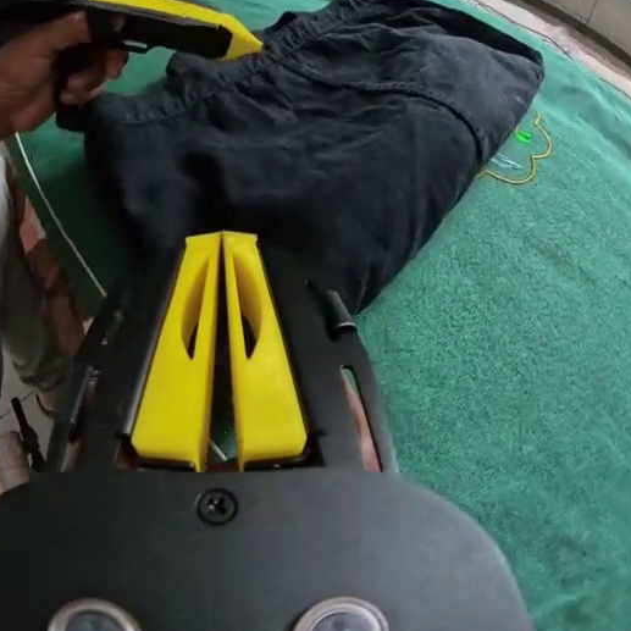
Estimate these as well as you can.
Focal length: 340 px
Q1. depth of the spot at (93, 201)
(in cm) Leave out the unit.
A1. 26.7

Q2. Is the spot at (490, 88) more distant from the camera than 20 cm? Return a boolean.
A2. True

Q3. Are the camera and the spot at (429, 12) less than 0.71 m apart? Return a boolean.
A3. True

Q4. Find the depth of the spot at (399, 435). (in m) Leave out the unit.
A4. 0.234

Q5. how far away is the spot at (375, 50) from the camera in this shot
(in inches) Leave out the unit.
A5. 14.4

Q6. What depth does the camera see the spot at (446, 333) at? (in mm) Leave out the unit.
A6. 264

